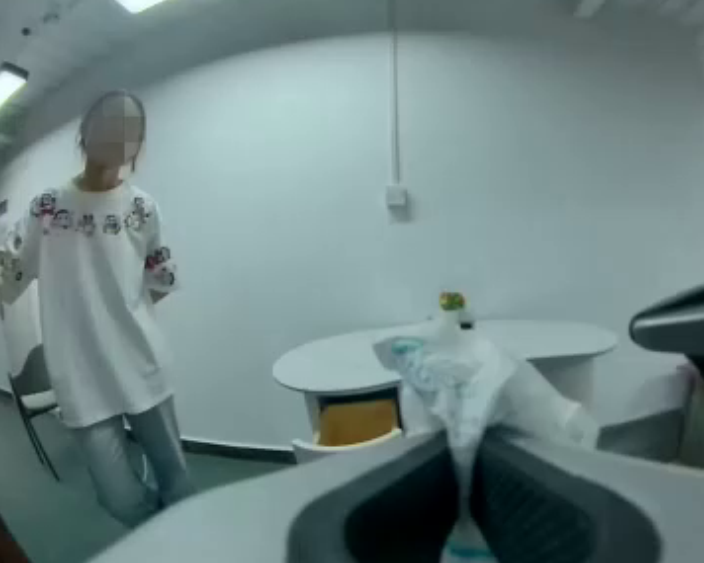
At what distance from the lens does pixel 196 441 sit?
1.668 m

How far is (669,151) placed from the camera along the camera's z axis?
95.4 centimetres

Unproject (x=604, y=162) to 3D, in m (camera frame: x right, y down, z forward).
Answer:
(1.208, -0.622, 1.069)

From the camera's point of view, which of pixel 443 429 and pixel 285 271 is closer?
pixel 443 429

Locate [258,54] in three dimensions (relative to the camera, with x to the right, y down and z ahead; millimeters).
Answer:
(-578, -1206, 1445)

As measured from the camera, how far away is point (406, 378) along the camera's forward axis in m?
0.108

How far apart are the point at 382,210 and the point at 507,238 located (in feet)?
1.934

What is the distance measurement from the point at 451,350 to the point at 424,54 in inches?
64.92

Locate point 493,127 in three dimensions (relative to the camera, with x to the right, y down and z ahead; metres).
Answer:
(0.623, -0.743, 1.196)

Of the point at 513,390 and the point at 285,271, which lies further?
the point at 285,271

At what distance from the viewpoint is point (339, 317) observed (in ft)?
4.647

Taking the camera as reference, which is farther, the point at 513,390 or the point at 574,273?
the point at 574,273

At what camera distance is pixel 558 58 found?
1.078 meters

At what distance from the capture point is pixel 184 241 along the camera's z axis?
1575mm

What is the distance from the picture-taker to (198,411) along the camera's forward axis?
1.643 metres

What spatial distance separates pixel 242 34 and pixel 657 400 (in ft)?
10.417

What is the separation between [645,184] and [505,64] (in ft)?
3.243

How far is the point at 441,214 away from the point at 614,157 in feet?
3.196

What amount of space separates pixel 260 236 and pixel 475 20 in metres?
1.558

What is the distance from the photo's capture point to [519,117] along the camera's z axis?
1162 mm

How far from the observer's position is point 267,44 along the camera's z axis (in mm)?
1431
